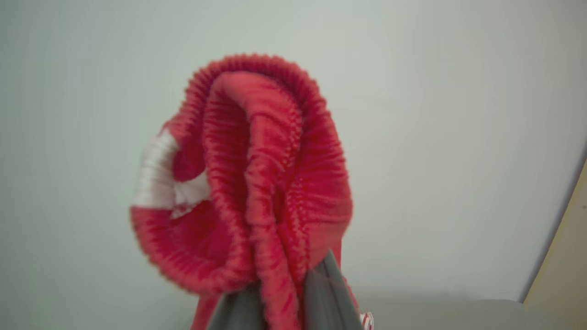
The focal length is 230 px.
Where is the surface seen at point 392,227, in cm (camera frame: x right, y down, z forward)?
(27.8, 12.6, 62.5)

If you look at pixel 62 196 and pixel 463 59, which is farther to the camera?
pixel 463 59

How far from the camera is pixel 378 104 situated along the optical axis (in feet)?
1.78

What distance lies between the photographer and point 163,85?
0.45m

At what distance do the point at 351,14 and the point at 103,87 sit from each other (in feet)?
1.78

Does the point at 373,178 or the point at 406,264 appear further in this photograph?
the point at 406,264

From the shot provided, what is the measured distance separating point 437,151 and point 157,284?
31.26 inches

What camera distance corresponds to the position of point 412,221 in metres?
0.63

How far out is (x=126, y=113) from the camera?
449 mm

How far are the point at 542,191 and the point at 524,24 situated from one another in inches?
20.09

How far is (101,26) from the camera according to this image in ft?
1.34

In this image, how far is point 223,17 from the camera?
447 millimetres

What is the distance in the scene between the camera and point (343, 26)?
0.49 m

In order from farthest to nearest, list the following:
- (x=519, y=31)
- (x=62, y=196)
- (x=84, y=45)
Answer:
(x=519, y=31)
(x=62, y=196)
(x=84, y=45)

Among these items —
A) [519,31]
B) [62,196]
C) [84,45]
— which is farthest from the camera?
[519,31]

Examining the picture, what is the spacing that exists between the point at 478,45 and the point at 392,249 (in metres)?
0.58

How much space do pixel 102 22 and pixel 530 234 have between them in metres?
1.31

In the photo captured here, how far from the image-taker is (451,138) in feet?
1.96

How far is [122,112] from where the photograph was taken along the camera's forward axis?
44.7 centimetres

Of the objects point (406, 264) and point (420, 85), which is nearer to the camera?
point (420, 85)

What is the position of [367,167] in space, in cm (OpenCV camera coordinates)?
(18.8, -4.0, 57.2)

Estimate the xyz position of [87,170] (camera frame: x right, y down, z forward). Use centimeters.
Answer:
(-43.1, -2.6, 45.5)

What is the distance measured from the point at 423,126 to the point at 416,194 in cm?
18.2
